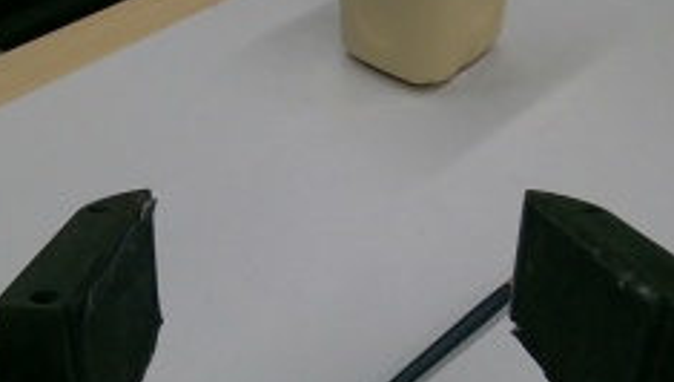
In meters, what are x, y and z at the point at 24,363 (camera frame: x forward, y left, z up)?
(0.071, 0.037, -0.021)

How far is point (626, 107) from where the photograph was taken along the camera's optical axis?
0.371 meters

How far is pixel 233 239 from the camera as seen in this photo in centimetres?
31.4

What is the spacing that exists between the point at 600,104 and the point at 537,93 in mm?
35

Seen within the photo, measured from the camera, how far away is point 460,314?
0.277 m

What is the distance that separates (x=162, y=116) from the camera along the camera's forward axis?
389 mm

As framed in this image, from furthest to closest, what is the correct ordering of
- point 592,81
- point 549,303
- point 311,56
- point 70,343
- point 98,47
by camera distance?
point 98,47 → point 311,56 → point 592,81 → point 549,303 → point 70,343

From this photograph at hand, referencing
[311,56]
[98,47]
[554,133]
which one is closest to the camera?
[554,133]

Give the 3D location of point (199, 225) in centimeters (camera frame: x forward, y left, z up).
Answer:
(32.2, 7.2, -1.8)

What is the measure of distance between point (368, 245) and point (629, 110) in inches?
7.00

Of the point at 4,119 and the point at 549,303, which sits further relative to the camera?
the point at 4,119

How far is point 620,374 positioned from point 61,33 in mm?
528

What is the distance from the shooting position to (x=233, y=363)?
0.865 ft

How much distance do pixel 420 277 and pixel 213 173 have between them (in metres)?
0.132

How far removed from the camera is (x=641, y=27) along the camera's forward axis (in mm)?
426

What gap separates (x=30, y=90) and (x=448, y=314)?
353mm

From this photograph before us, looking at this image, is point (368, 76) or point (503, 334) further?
point (368, 76)

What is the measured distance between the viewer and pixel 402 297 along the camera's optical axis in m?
0.285

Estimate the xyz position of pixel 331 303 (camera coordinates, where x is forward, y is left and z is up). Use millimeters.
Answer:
(284, 3, -52)

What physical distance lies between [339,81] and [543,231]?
0.314m

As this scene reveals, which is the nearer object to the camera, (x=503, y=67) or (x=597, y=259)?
(x=597, y=259)

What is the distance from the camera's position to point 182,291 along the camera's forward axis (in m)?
0.292

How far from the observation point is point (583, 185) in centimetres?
32.9
